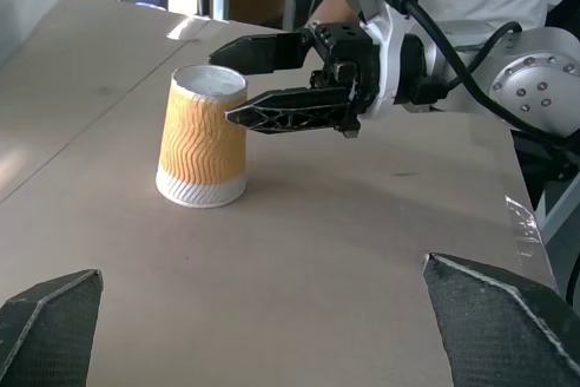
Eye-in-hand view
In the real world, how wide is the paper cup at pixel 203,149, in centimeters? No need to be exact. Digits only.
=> 6
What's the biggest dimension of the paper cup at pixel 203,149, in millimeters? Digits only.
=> 99
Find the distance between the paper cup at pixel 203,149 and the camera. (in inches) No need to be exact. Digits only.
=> 12
